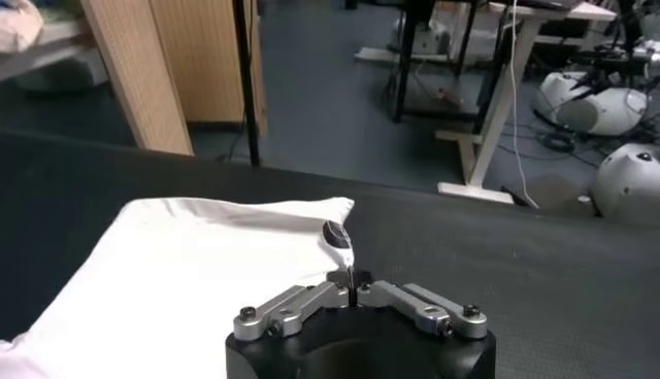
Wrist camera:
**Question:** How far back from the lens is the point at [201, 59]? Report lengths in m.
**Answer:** 1.623 metres.

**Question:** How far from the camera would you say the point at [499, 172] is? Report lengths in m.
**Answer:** 1.776 metres.

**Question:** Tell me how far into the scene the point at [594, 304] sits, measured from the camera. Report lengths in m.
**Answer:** 0.209 metres.

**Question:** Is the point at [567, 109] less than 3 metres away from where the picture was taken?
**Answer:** Yes.

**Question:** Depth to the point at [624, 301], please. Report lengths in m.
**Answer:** 0.211 metres.

